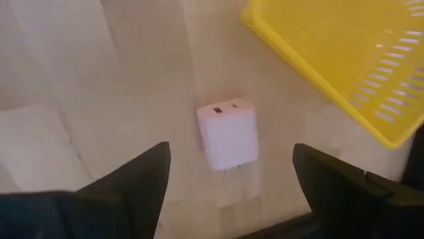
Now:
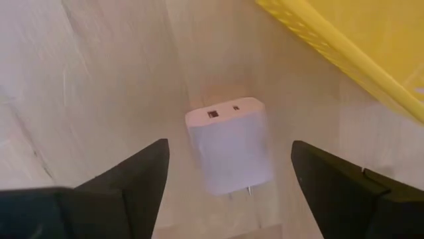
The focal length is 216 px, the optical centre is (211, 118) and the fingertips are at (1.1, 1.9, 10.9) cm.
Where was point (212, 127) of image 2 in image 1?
[219, 120]
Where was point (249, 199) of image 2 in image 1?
[239, 175]
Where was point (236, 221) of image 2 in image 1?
[228, 193]
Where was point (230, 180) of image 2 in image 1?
[229, 159]
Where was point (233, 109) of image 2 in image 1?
[232, 107]
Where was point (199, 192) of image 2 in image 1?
[201, 169]
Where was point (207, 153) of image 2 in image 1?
[214, 139]
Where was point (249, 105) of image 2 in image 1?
[244, 104]
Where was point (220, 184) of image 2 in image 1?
[221, 161]
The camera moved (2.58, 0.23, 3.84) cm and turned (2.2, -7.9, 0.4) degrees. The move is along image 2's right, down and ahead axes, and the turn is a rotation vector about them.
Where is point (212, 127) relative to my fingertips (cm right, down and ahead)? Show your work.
Match in image 1: (219, 120)
Lens distortion: small
Without the rotation = (219, 120) rotated by (-2.2, 7.9, -0.4) degrees = (249, 128)
Parallax in x = 249 − 212 = 37 px
Pixels from centre = 249 − 211 = 38 px
Depth = (focal length × move right − pixels from centre × move ahead) / parallax = (216 × 2.58 − 38 × 3.84) / 37 = (557.28 − 145.92) / 37 = 411.36 / 37 = 11.1 cm
Right of the camera = (x − centre x) × depth / focal length = (212 − 211) × 11.1 / 216 = 0.1 cm
Down from the camera = (y − centre y) × depth / focal length = (127 − 118) × 11.1 / 216 = 0.5 cm
From the fingertips = (right, down, depth) − fingertips = (0.1, 0.5, 11.1) − (1.1, 1.9, 10.9) = (-1.0, -1.4, 0.2) cm
Between the fingers? maybe
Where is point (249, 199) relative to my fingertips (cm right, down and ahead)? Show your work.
Match in image 1: (239, 175)
Lens distortion: small
Without the rotation = (239, 175) rotated by (-2.2, 7.9, -0.4) degrees = (271, 185)
Parallax in x = 271 − 249 = 22 px
Pixels from centre = 271 − 211 = 60 px
Depth = (focal length × move right − pixels from centre × move ahead) / parallax = (216 × 2.58 − 60 × 3.84) / 22 = (557.28 − 230.4) / 22 = 326.88 / 22 = 14.9 cm
Right of the camera = (x − centre x) × depth / focal length = (249 − 211) × 14.9 / 216 = 2.6 cm
Down from the camera = (y − centre y) × depth / focal length = (199 − 118) × 14.9 / 216 = 5.6 cm
From the fingertips = (right, down, depth) − fingertips = (2.6, 5.6, 14.9) − (1.1, 1.9, 10.9) = (1.5, 3.7, 4.0) cm
Between the fingers? no
